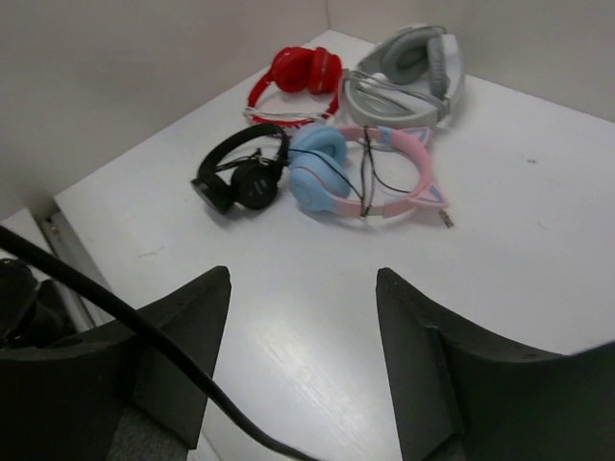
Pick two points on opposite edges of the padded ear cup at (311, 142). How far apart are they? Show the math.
True size ≈ 8.2 cm
Endpoints: (291, 141), (346, 145)
Apparent size = √((346 - 291)² + (145 - 141)²) = 55 px
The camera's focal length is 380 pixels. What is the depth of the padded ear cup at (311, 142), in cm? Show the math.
Distance from the camera = focal length · true size / apparent size = 380 · 8.2 / 55 = 56.7 cm
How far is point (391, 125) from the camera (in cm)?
58.5
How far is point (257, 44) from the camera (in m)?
0.777
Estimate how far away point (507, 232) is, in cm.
47.5
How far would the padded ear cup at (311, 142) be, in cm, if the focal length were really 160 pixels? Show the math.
Distance from the camera = focal length · true size / apparent size = 160 · 8.2 / 55 = 23.9 cm
